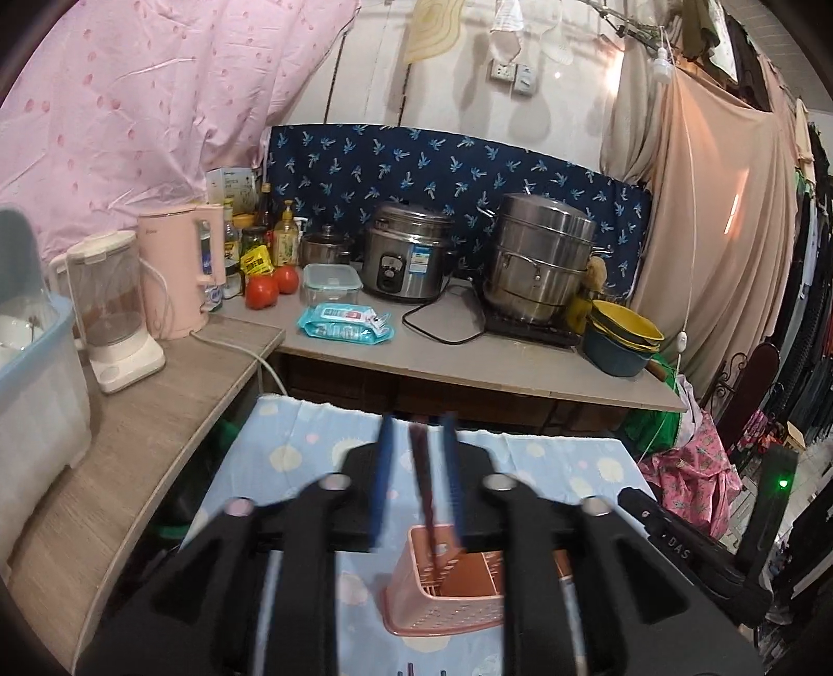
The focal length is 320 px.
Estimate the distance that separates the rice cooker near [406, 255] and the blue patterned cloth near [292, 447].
57.2 centimeters
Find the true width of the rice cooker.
22.6 centimeters
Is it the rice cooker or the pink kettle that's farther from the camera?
the rice cooker
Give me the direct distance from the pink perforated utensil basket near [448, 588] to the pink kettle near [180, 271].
61.8 centimeters
